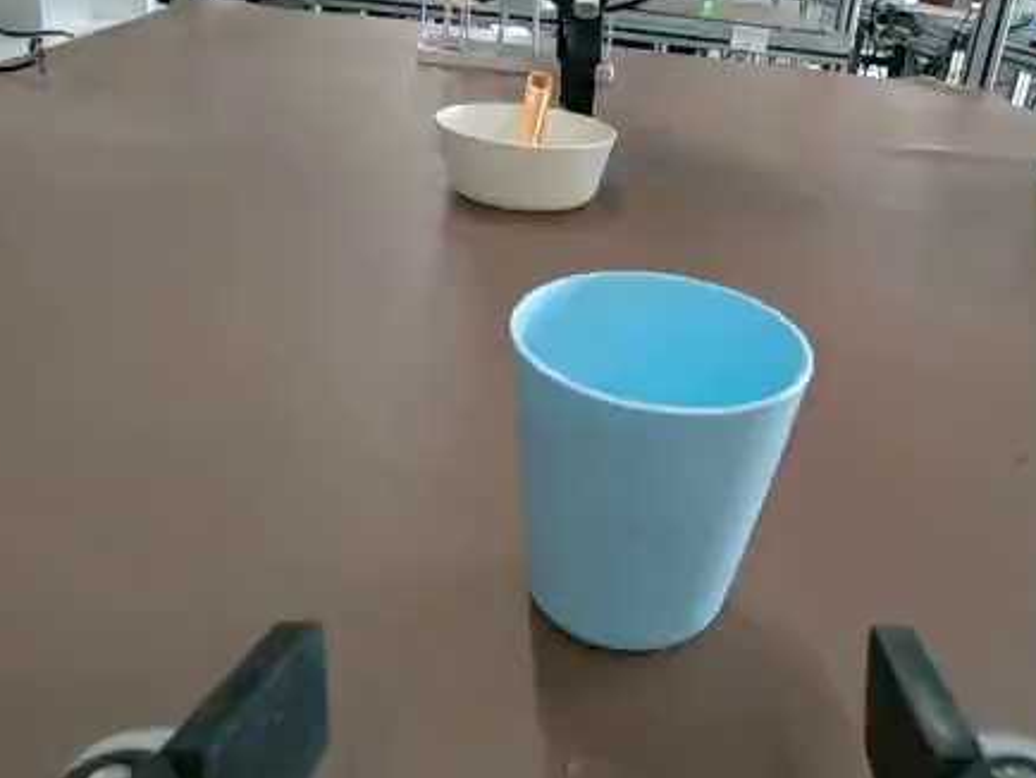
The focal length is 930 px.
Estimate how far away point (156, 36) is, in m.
1.00
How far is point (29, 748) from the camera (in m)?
0.20
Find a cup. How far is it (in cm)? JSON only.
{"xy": [652, 459], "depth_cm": 20.7}
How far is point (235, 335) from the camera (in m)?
0.39
